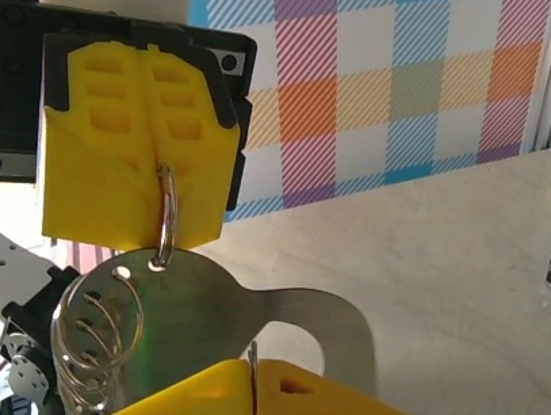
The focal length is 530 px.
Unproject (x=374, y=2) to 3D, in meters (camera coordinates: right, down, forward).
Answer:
(0.132, -0.275, 0.711)

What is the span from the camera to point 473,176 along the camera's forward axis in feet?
2.681

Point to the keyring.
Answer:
[165, 214]

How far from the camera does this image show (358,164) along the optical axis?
84.2 cm

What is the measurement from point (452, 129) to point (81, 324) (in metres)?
0.837

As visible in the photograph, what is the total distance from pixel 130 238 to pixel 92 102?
0.118 ft

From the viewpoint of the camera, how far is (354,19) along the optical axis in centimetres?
71.5

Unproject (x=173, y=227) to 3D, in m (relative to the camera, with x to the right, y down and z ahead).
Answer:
(-0.022, 0.004, 0.115)

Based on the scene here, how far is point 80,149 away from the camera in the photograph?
0.384 ft

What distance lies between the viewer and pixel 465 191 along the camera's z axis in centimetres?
78.1

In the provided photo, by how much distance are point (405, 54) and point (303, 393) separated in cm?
75.6

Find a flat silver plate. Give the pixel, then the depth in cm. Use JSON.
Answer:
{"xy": [225, 312], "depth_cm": 12.6}

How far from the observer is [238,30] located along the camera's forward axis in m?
0.668

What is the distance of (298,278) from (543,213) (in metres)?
0.352

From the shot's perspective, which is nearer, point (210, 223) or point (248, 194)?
point (210, 223)

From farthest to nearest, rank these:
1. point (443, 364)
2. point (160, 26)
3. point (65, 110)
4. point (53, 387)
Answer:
1. point (443, 364)
2. point (53, 387)
3. point (160, 26)
4. point (65, 110)

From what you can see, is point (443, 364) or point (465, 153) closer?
point (443, 364)

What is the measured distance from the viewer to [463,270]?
638 millimetres

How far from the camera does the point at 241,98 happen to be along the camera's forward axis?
0.671 ft
